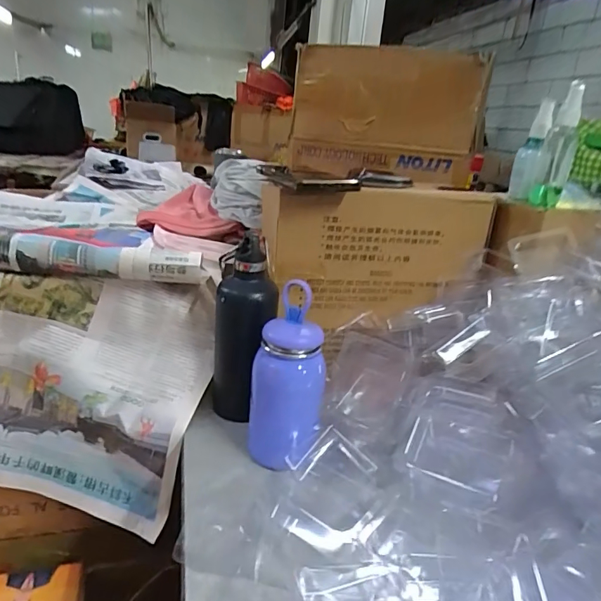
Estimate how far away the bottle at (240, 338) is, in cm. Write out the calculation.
Opposite edges: (250, 231), (240, 423)
Real size ~ 22.3 cm
Apparent size = sqrt((250 - 240)**2 + (423 - 231)**2) = 192 px
Focal length ~ 470 px
Depth = focal length * real size / apparent size = 470 * 22.3 / 192 = 54.6 cm
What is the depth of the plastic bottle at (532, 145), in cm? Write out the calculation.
Opposite edges: (546, 97), (516, 201)
Real size ~ 13.3 cm
Apparent size = sqrt((546 - 516)**2 + (201 - 97)**2) = 108 px
Depth = focal length * real size / apparent size = 470 * 13.3 / 108 = 57.9 cm
